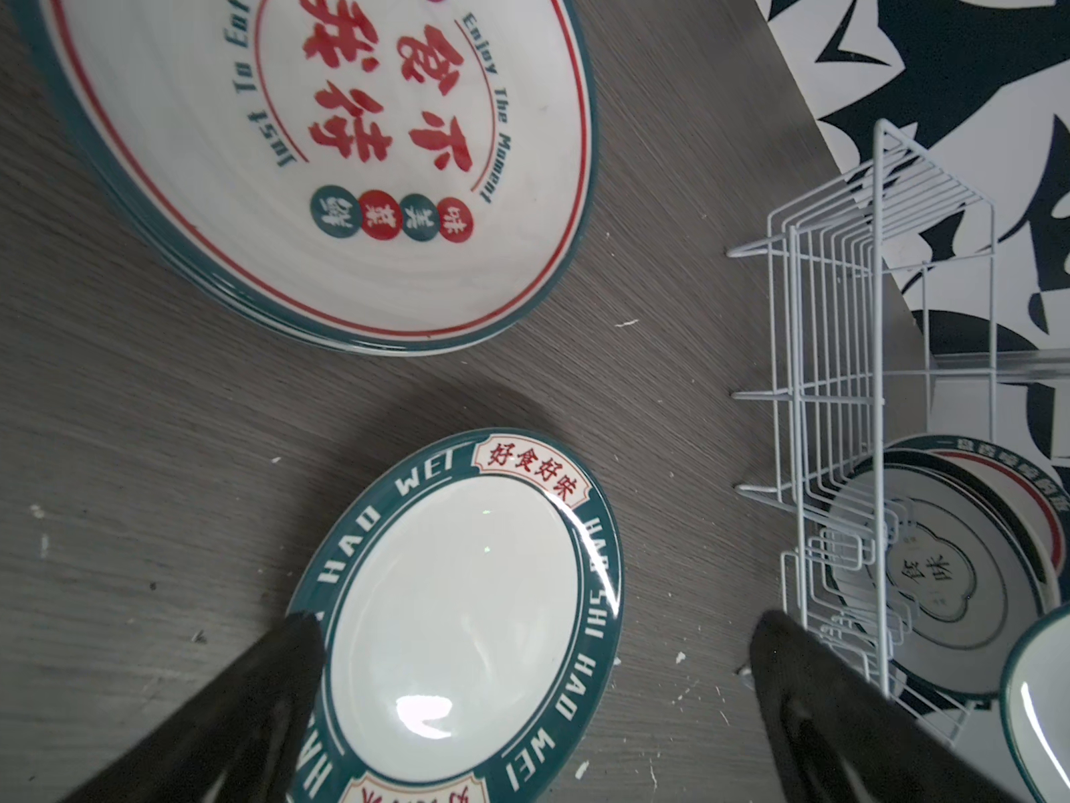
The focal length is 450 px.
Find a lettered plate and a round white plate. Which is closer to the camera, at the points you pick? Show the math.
Lettered plate: at (348, 157), depth ≈ 16.8 cm
Round white plate: at (1025, 486), depth ≈ 38.9 cm
Compare the depths: 16.8 < 38.9
Closer to the camera: lettered plate
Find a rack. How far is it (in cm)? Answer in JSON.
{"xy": [896, 210], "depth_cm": 56.8}
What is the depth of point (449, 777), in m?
0.199
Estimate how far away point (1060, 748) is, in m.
0.273
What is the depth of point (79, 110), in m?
0.115
